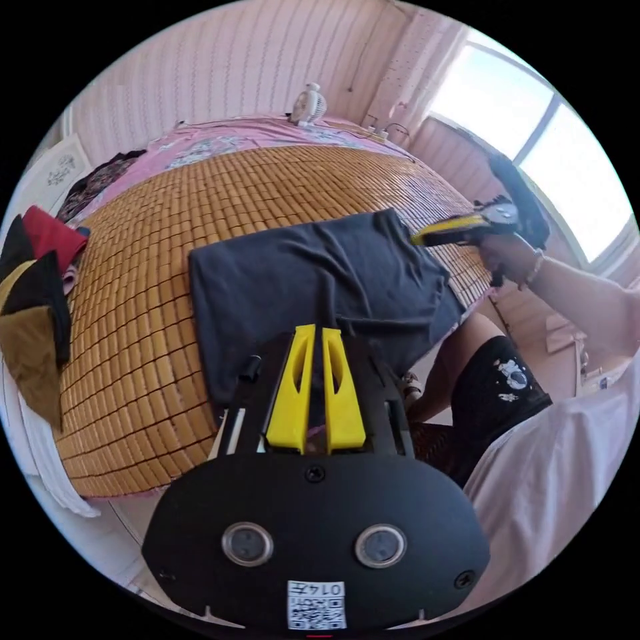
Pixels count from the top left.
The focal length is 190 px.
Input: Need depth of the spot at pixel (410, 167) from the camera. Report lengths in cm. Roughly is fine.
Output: 64 cm
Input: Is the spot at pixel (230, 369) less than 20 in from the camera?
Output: yes
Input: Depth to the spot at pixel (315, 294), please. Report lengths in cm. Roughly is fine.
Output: 26 cm
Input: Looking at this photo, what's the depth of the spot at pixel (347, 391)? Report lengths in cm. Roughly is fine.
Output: 8 cm
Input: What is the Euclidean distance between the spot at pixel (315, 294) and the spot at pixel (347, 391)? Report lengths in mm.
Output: 192 mm
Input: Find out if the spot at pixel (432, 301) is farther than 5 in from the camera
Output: yes
